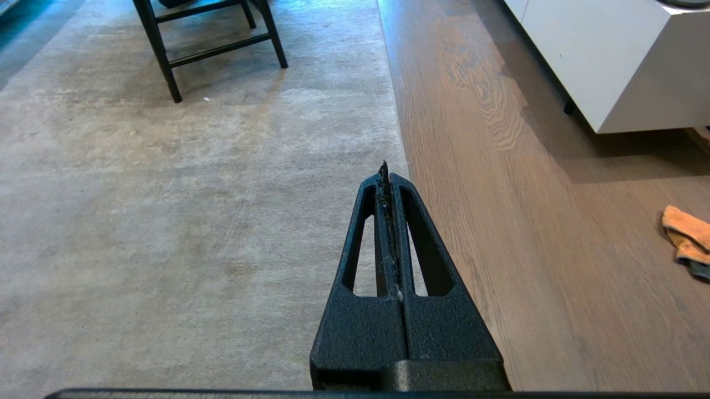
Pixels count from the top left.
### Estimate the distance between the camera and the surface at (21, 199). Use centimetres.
99.7 centimetres

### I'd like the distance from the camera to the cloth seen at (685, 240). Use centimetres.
80.0 centimetres

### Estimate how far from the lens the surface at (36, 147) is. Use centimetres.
112.5 centimetres

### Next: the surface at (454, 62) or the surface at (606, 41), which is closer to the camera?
the surface at (606, 41)

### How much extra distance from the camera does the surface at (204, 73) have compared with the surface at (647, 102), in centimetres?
50.6 centimetres

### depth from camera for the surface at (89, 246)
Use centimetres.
89.2 centimetres

